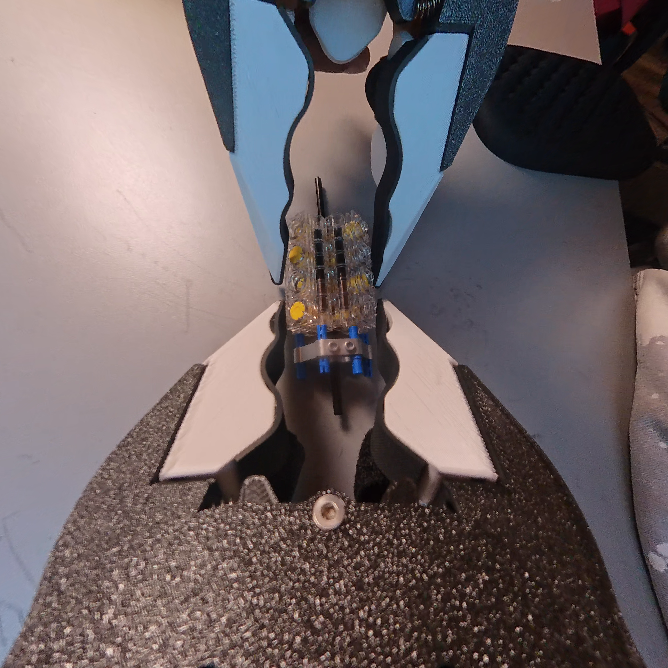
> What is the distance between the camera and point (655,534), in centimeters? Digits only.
15.0
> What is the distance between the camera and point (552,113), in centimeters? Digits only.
23.4
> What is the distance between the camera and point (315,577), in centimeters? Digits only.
4.4
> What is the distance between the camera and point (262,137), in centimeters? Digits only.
10.4
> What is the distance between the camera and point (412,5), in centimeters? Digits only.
8.7
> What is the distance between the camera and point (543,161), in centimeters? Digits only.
23.2
